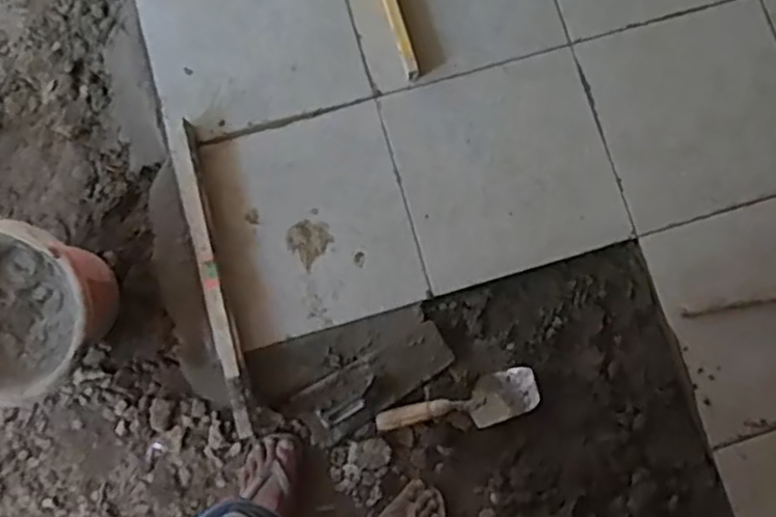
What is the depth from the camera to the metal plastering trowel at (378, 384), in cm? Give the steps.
Edges: (304, 425), (447, 345)
True size across the view ≈ 29.6 cm
Size in pixels = sqrt((447 - 304)^2 + (425 - 345)^2) = 164 px
Focal length ≈ 720 px
Distance from the camera = focal length * true size / size in pixels = 720 * 29.6 / 164 = 130.0 cm
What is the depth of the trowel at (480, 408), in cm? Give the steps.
Edges: (377, 430), (535, 374)
True size across the view ≈ 30.1 cm
Size in pixels = sqrt((535 - 377)^2 + (430 - 374)^2) = 168 px
Distance from the camera = focal length * true size / size in pixels = 720 * 30.1 / 168 = 129.0 cm
